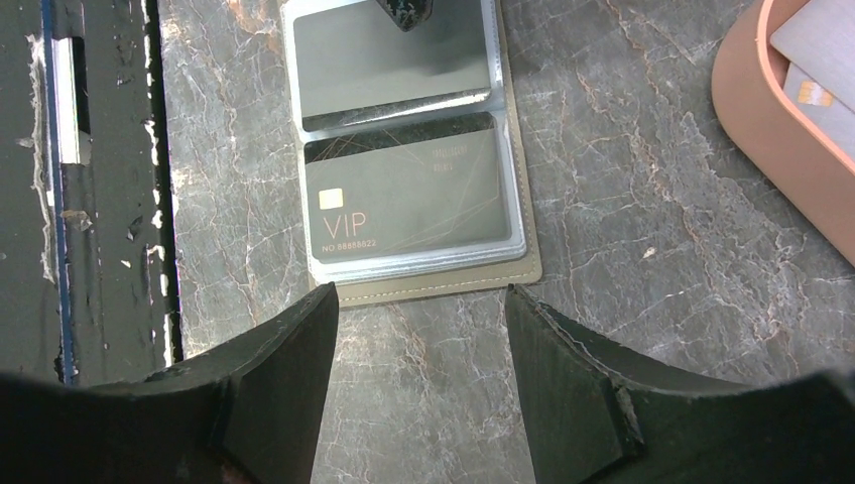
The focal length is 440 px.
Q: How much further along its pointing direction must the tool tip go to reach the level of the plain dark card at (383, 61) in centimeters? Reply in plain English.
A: Roughly 10.3 centimeters.
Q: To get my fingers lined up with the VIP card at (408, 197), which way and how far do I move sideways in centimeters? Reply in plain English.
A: Probably 0.6 centimeters to the left.
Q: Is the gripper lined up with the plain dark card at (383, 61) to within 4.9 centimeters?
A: yes
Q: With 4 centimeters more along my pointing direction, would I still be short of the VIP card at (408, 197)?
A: yes
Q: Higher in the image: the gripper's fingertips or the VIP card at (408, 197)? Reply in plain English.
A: The VIP card at (408, 197) is higher in the image.
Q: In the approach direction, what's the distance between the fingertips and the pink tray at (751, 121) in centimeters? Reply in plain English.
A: Estimated 4.9 centimeters.
